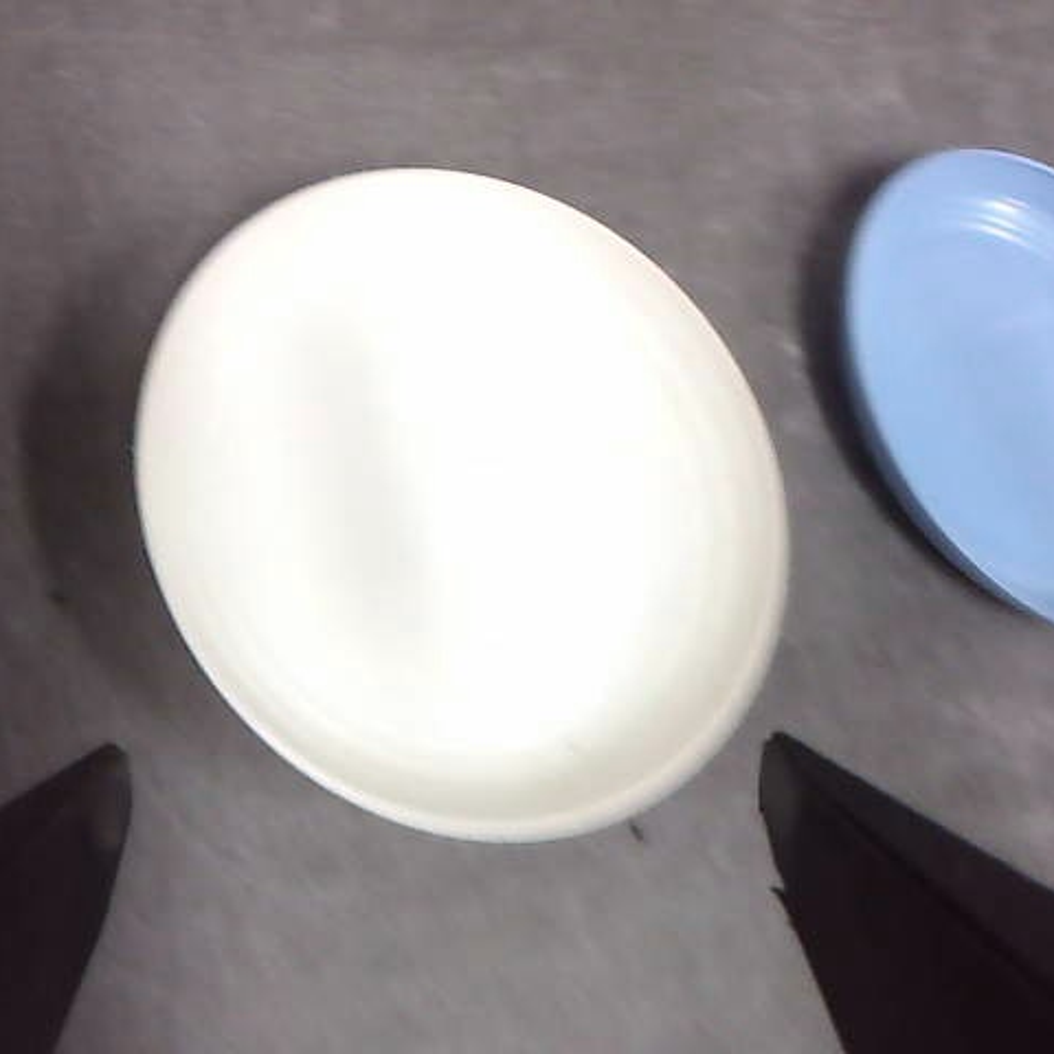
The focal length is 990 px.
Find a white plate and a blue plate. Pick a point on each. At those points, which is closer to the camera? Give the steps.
White plate: pixel (455, 495), depth ≈ 31.9 cm
Blue plate: pixel (1004, 374), depth ≈ 40.8 cm
Compare the depths: 31.9 < 40.8
Answer: white plate
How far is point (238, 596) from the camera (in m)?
0.280
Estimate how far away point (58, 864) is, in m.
0.103
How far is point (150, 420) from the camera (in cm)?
26.9
